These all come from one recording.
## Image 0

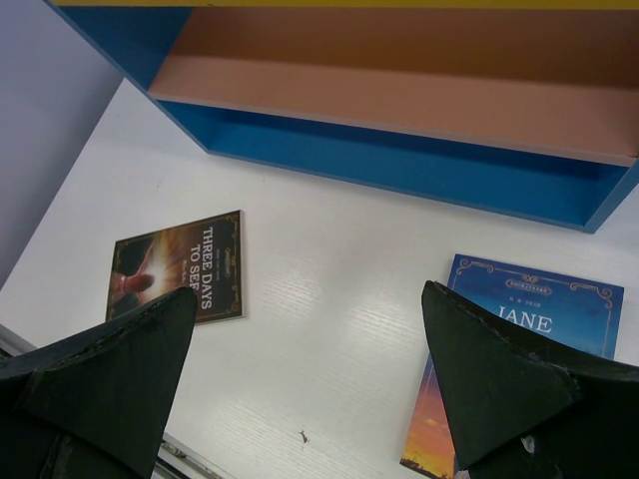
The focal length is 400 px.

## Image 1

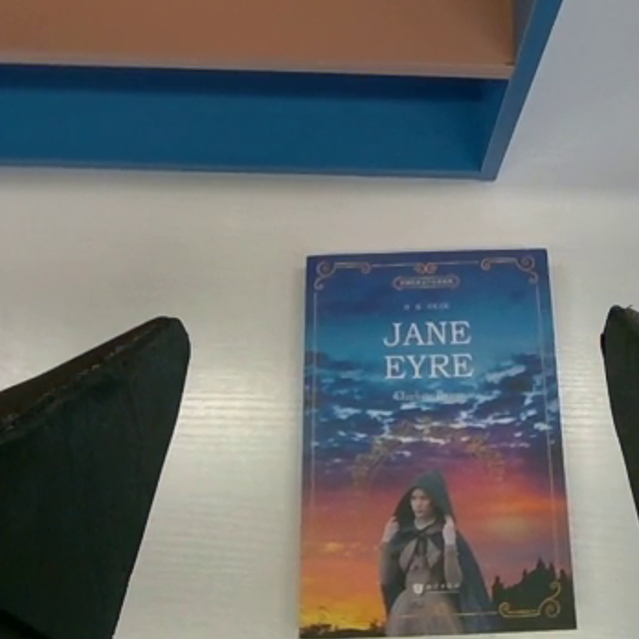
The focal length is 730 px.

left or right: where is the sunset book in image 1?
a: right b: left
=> a
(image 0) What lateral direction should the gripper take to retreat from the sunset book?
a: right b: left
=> a
